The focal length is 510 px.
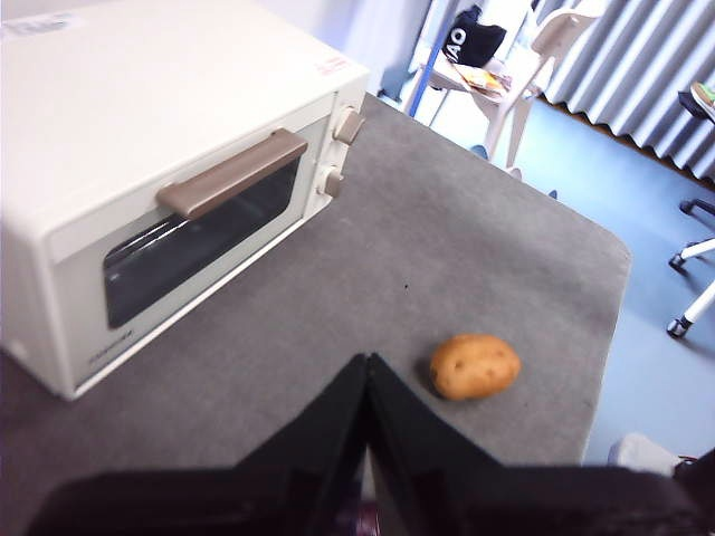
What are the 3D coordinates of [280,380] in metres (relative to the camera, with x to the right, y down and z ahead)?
(-0.080, 0.105, 0.476)

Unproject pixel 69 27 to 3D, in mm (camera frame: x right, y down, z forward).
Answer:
(-234, -191, 402)

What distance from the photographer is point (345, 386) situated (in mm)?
108

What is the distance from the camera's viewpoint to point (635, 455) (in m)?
0.536

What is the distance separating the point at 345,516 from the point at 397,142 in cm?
77.8

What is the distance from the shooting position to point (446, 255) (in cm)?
67.0

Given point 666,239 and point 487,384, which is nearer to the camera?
point 487,384

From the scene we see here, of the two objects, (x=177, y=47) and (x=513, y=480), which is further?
(x=177, y=47)

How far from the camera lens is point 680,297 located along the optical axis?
210.0 cm

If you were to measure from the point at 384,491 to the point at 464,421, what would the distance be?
427 millimetres

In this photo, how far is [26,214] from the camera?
0.273m

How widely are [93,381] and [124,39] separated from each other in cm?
27.5

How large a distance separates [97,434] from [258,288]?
0.203 meters

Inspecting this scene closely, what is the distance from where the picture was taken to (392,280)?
0.608 metres

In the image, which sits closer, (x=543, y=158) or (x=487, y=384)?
(x=487, y=384)

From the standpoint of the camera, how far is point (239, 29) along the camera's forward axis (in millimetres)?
483

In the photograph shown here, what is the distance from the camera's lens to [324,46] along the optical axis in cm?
51.1

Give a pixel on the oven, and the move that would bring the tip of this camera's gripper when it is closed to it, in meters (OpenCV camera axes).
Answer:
(169,190), offset (-0.129, -0.081, 0.209)
